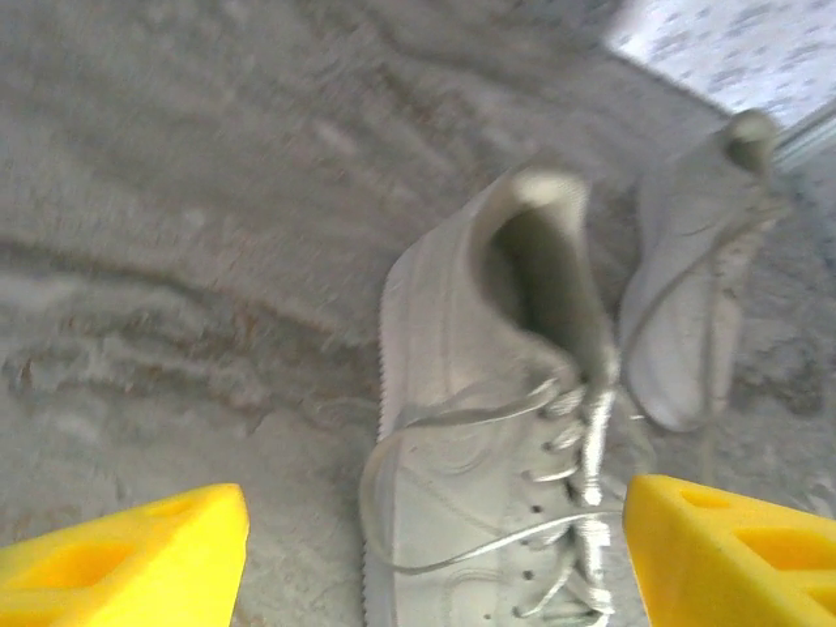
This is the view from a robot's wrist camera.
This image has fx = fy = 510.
Tell me the sideways distance I'd have to cover to line up with the shoe located at (709, 208).
It comes to 0.219 m to the right.
how far away is the shoe located at (709, 208) from the camera in this shot
0.400 m or so.
